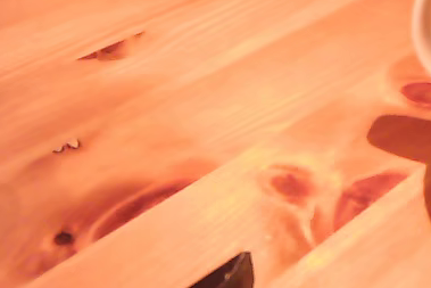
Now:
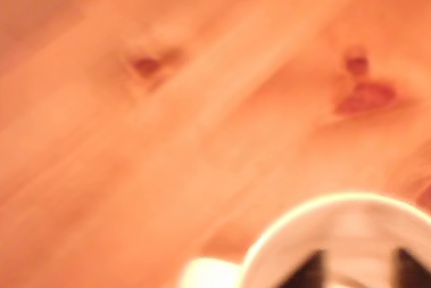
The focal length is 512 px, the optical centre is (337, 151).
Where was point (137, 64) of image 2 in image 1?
out of view
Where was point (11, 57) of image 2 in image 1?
out of view
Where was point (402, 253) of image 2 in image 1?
on the gripper
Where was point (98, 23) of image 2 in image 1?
out of view
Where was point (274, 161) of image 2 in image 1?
out of view
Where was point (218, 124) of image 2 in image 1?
out of view
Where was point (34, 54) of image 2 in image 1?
out of view
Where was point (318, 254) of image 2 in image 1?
on the gripper
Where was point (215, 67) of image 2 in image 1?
out of view
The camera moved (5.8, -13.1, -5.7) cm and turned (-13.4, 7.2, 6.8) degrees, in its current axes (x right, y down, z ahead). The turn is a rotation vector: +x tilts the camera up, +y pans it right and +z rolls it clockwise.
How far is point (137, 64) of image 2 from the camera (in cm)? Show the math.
Same point in image 1: out of view, so can't triangulate
Estimated depth ~ 30.7 cm
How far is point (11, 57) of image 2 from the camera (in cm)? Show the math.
Same point in image 1: out of view, so can't triangulate
Estimated depth ~ 30.9 cm
